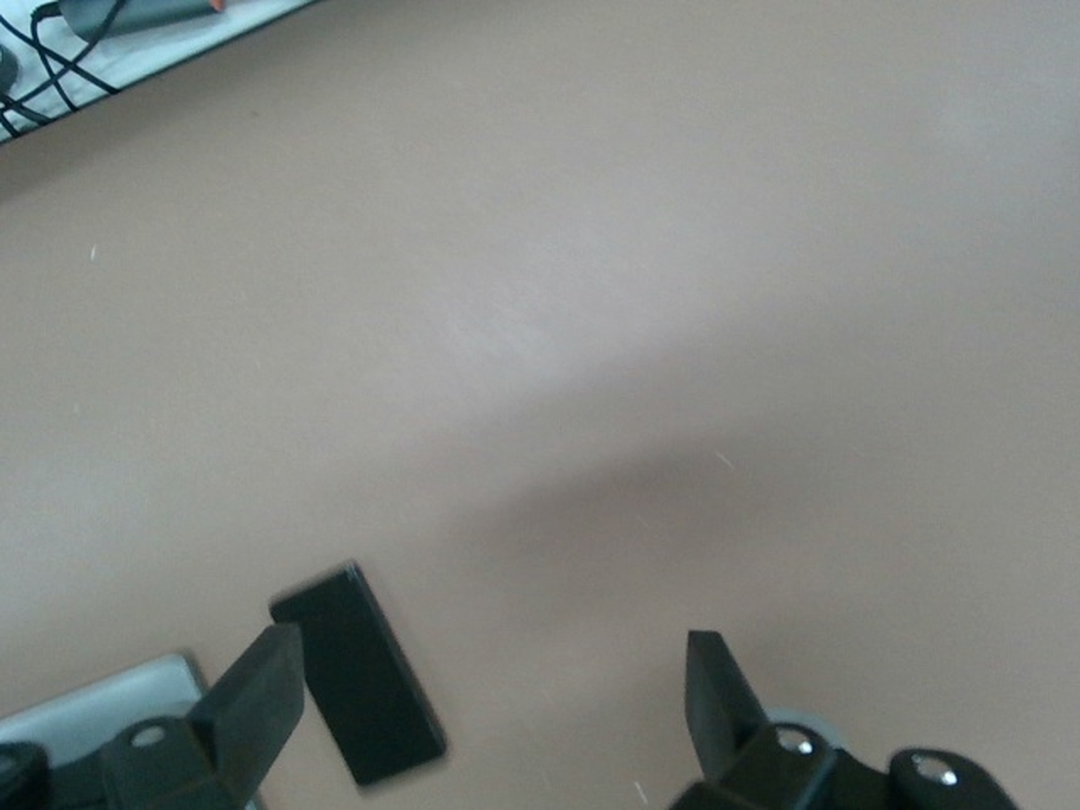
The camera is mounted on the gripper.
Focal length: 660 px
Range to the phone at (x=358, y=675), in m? About 0.468 m.
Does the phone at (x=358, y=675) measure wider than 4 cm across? Yes.
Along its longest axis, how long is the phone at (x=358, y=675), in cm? About 15.2 cm.
